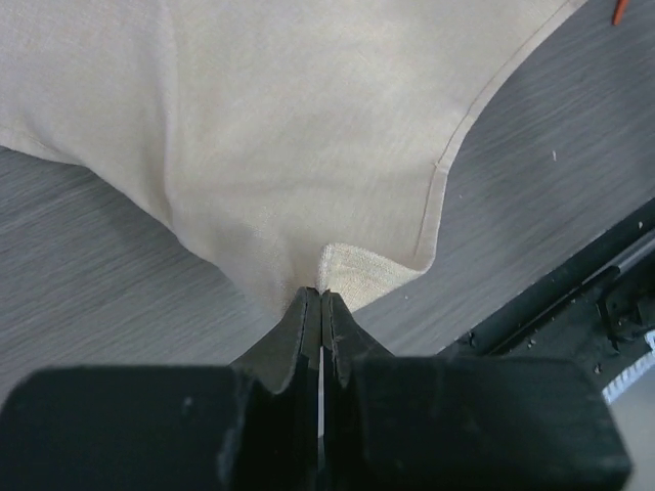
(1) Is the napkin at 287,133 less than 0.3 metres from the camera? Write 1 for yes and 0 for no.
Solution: 1
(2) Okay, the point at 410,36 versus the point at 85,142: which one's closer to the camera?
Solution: the point at 85,142
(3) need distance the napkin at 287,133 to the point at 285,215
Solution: approx. 0.055 metres
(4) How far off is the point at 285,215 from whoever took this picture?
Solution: approx. 0.248 metres
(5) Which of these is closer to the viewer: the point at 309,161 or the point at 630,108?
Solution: the point at 309,161
